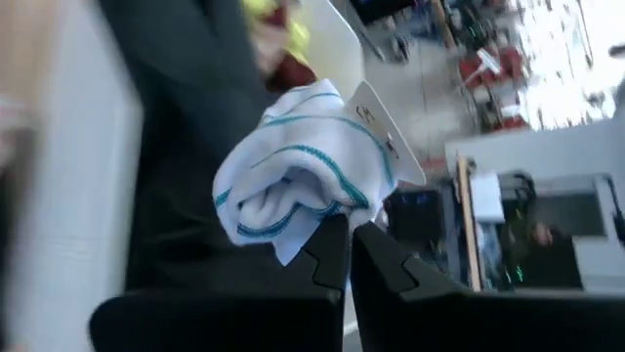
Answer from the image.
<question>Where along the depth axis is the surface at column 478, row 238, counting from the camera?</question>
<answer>107.2 in.</answer>
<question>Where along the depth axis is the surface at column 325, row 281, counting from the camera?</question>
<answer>2.4 in.</answer>
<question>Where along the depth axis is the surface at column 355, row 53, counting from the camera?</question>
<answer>18.0 in.</answer>
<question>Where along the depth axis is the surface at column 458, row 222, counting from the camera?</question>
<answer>112.0 in.</answer>
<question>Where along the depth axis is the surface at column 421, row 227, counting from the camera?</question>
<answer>113.6 in.</answer>
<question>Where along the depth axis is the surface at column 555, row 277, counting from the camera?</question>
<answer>108.3 in.</answer>
